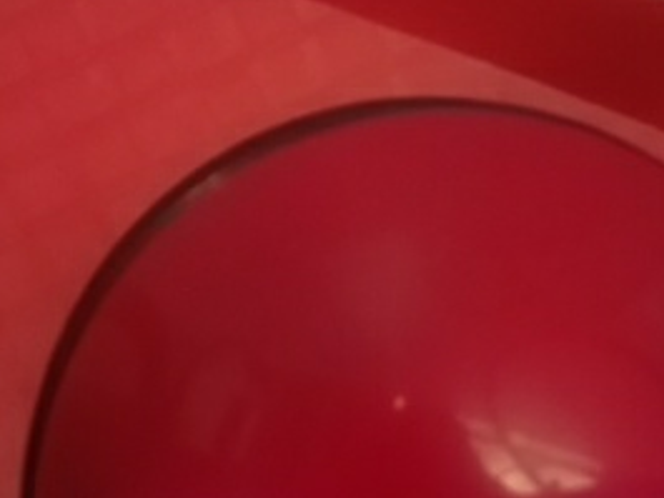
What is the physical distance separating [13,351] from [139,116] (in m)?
0.03

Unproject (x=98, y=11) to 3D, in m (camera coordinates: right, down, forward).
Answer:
(-0.030, -0.030, 0.111)

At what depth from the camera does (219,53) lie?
110 millimetres

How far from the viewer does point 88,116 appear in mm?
109

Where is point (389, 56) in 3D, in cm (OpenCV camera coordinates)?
(0.7, -2.5, 11.0)

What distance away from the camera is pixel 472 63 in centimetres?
11.0

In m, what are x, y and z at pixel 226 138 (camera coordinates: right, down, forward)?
(-0.013, -0.014, 0.108)

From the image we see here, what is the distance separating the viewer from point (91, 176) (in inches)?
4.24

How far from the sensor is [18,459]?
102 millimetres

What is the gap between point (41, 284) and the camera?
10.6cm

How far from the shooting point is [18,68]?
4.33 inches

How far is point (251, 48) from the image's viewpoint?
110 millimetres

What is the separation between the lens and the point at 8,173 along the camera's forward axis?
108 millimetres
